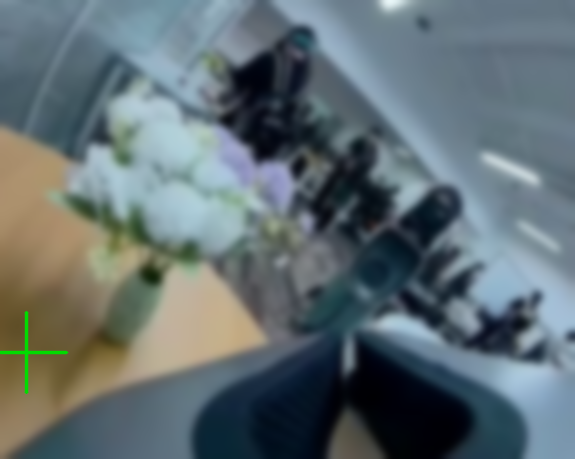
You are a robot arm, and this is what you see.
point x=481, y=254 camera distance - 14.4 ft
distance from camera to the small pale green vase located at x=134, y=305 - 0.9 ft
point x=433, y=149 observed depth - 13.8 ft
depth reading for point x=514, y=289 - 9.8 ft
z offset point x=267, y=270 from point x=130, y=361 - 6.0 ft
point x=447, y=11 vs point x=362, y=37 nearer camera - Point x=447, y=11
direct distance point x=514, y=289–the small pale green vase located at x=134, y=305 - 14.6 ft
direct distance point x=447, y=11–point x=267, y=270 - 12.4 ft
